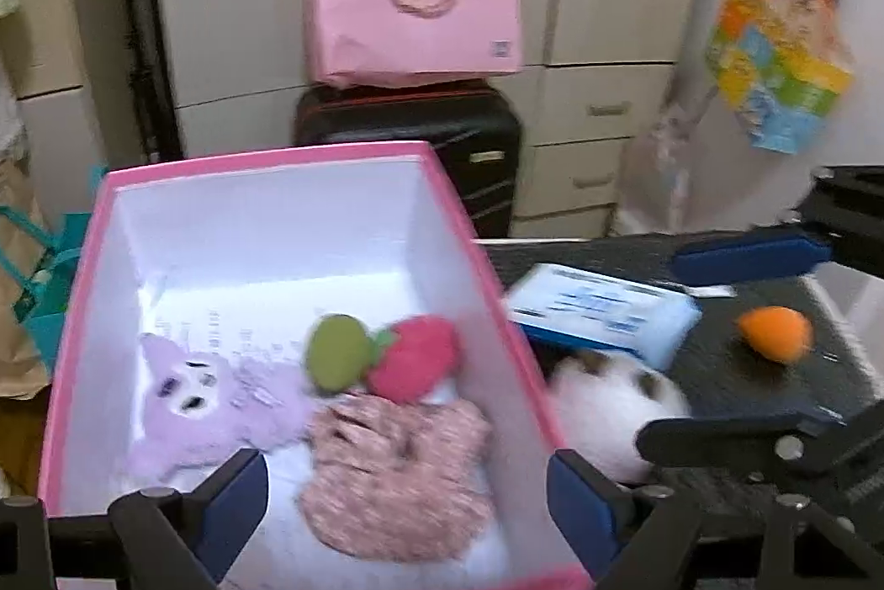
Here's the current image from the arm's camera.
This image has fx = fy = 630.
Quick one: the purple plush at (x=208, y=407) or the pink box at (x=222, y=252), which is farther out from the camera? pink box
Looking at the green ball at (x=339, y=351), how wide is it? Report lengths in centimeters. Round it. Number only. 4
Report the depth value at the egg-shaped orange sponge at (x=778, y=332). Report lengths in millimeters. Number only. 390
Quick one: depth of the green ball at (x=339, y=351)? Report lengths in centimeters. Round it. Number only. 36
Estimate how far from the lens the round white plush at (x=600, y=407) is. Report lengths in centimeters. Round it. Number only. 31
